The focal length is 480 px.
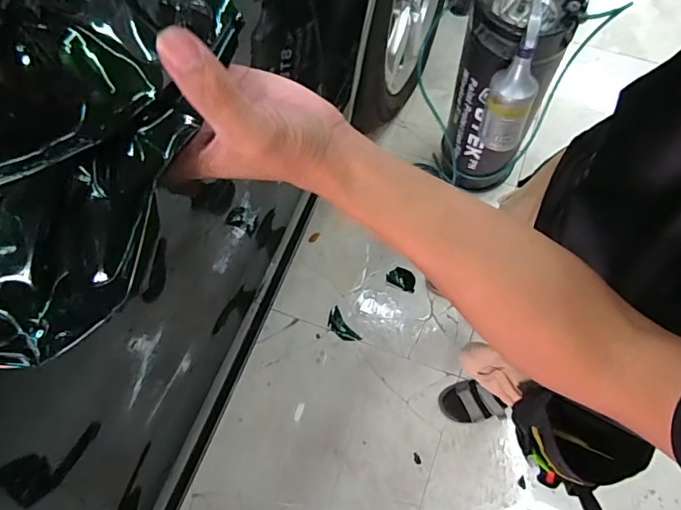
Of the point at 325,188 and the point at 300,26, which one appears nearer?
the point at 325,188

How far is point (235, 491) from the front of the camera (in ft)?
4.04

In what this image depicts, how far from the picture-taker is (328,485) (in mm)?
1209

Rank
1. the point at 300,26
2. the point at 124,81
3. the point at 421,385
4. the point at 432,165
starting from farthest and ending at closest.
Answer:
the point at 432,165 → the point at 421,385 → the point at 300,26 → the point at 124,81

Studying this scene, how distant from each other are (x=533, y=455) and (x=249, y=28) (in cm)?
97.3

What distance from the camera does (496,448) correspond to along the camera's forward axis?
1195mm

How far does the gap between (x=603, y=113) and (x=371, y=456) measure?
129.7 centimetres

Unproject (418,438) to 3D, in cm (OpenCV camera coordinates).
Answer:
(20.3, 47.1, 121.9)

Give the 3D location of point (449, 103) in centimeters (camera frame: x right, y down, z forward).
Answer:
(37.2, -51.7, 161.1)

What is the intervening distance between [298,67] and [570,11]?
592 millimetres

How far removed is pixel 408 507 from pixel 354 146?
3.680 ft

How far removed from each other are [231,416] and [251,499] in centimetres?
21.0

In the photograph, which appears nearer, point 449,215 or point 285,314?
point 449,215

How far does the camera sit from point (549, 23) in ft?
2.98

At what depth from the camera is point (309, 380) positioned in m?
1.31

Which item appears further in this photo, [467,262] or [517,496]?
[517,496]

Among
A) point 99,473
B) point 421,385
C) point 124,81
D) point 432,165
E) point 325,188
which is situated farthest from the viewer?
point 432,165

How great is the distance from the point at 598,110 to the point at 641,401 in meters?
1.54

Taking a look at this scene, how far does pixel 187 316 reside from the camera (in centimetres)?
102.6

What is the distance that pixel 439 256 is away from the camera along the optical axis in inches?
11.09

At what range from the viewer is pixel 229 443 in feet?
4.14

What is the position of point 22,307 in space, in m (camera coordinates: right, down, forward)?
(-0.160, 0.026, 0.255)

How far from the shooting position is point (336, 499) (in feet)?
3.92
